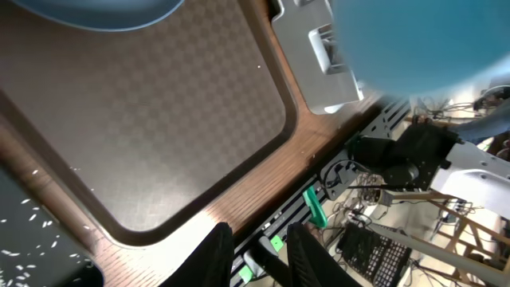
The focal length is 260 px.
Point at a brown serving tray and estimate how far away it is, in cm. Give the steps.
Location: (149, 110)
Opposite edges: (7, 124), (296, 121)
Size in the image = √((296 − 7)² + (124 − 121)²) = 289 px
Real size ≈ 33.5 cm
Distance from the camera = focal length × real size ÷ size in the image = 260 × 33.5 ÷ 289 = 30.1 cm
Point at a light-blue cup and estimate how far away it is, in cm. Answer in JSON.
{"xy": [98, 15], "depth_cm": 25.6}
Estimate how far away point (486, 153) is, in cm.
32.4
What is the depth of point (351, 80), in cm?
33.6
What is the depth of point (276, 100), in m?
0.39
